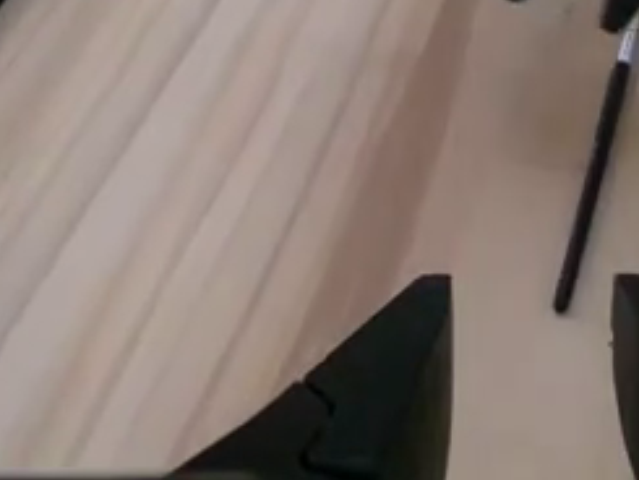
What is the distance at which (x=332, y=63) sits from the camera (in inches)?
14.42

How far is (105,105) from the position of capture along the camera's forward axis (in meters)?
0.401

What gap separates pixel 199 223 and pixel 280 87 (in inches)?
2.74

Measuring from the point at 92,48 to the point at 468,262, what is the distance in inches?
9.10

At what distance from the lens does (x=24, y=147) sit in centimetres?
40.6

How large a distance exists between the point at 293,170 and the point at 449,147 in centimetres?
6.4

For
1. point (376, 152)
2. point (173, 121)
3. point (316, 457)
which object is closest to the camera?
point (316, 457)

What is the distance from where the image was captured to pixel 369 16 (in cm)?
37.4

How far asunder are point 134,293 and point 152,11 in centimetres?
15.7

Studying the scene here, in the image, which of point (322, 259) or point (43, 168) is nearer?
point (322, 259)

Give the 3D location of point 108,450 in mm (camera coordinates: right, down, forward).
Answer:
(-70, 71, 311)

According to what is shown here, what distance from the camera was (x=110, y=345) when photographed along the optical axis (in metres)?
0.333

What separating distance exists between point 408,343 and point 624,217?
220mm

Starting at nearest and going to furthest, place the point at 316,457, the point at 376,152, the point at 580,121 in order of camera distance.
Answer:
the point at 316,457, the point at 580,121, the point at 376,152

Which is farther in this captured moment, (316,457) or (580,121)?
(580,121)

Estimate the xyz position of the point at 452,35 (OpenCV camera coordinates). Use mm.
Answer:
(57, -87, 350)

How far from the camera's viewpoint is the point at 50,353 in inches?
13.43

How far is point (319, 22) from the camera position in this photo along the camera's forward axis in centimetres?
38.2

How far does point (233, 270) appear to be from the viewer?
330 mm

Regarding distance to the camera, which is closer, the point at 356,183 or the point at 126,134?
the point at 356,183

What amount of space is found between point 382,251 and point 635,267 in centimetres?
9.1

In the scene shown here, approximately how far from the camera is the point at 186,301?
33.1 centimetres

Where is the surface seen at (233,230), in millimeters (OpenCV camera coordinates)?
(-32, -4, 340)
